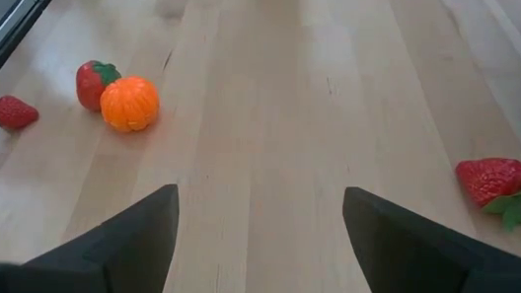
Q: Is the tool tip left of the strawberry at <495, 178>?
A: yes
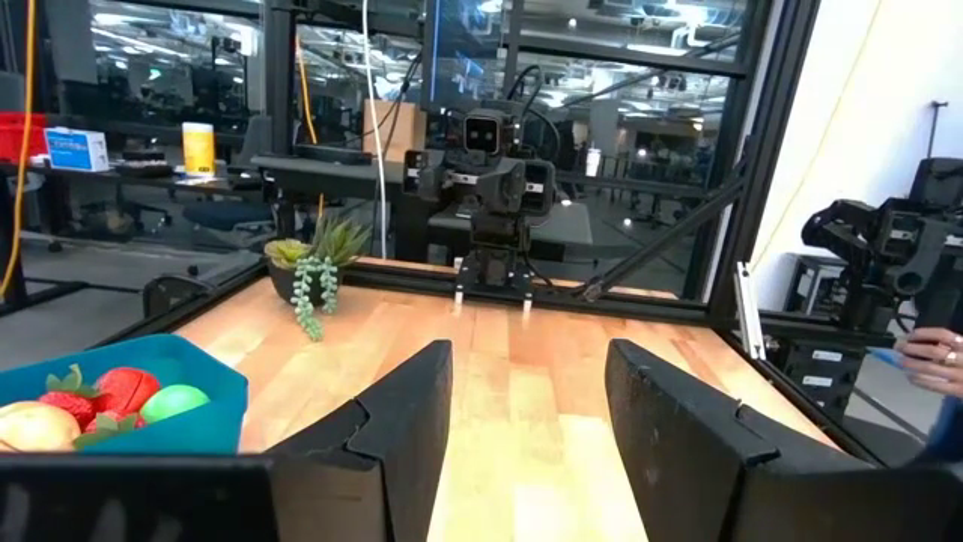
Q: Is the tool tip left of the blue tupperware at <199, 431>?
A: no
